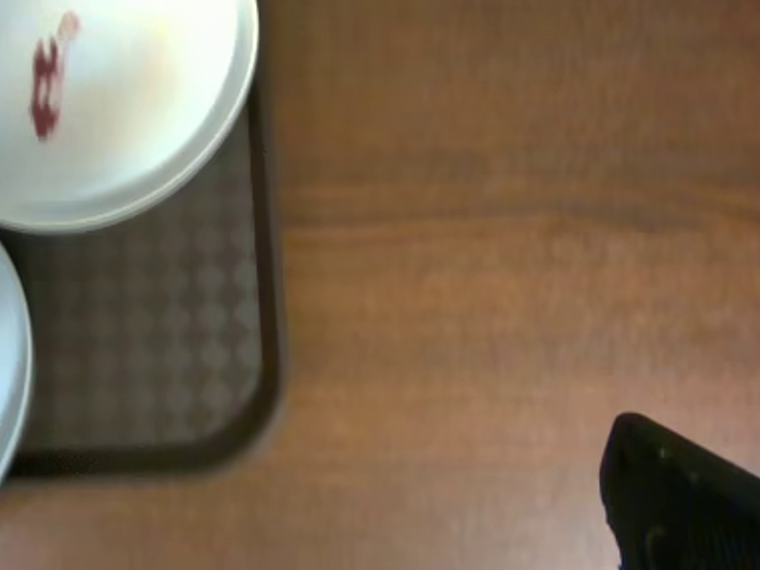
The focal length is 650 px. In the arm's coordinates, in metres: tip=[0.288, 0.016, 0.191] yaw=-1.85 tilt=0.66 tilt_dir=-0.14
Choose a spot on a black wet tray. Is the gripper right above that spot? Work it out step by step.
Black wet tray: pixel (155, 290)
Where the gripper would land: (337, 387)
Gap right in the picture ≈ -0.086 m
Gap up in the picture ≈ 0.044 m
Picture right, in the arm's axes = (cos(yaw), sin(yaw)) = (cos(-1.85), sin(-1.85)) = (-0.276, -0.961)
Picture up, in the arm's axes = (-sin(yaw), cos(yaw)) = (0.961, -0.276)
Move = gap right × picture right + gap up × picture up = -0.086 × (-0.276, -0.961) + 0.044 × (0.961, -0.276) = (0.066, 0.071) m
Goal = tip + move = (0.288, 0.016) + (0.066, 0.071) = (0.354, 0.087) m
Distance to move = √(0.066² + 0.071²) = 0.097 m
Lined up (within 0.02 m)? 0.097 ≥ 0.02, so no
